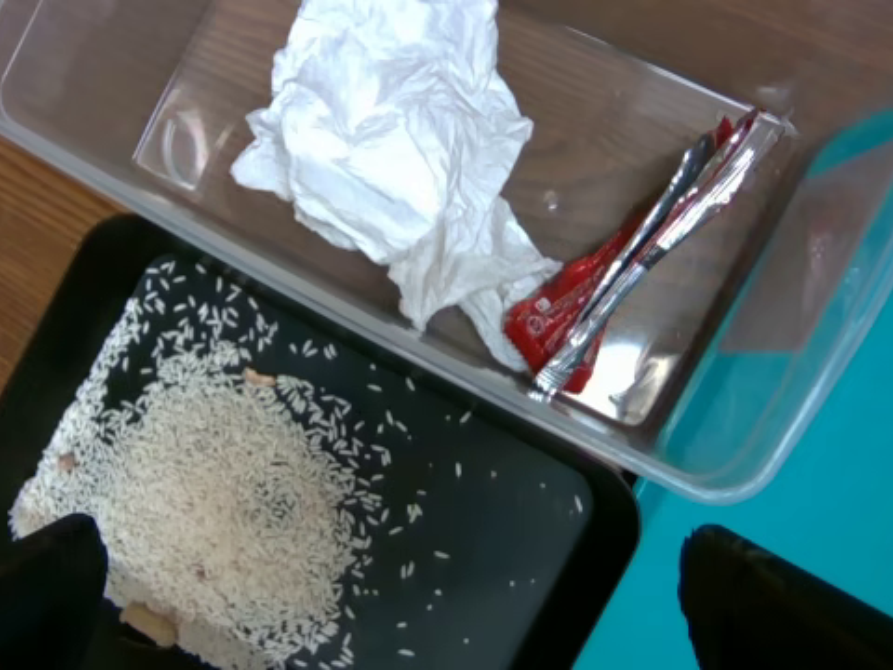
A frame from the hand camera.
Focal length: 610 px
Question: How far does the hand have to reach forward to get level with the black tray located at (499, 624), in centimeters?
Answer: 12.0 centimeters

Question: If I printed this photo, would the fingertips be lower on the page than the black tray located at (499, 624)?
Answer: no

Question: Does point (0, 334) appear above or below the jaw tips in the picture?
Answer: above

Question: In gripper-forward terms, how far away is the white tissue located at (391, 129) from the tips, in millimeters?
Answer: 211 millimeters

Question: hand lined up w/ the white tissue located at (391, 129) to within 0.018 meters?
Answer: no

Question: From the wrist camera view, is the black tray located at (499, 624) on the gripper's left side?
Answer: no

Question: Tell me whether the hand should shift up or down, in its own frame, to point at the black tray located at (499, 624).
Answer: down

